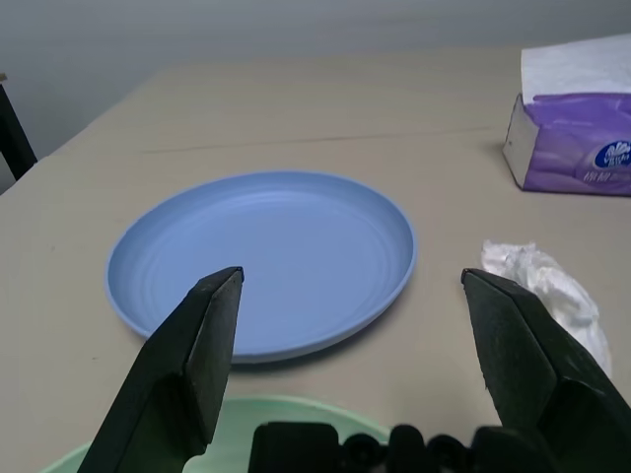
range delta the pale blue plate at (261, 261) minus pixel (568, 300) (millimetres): 94
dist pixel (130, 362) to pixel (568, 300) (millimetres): 213
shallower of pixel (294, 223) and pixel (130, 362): pixel (130, 362)
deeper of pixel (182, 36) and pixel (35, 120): pixel (35, 120)
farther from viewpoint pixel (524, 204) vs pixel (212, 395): pixel (524, 204)
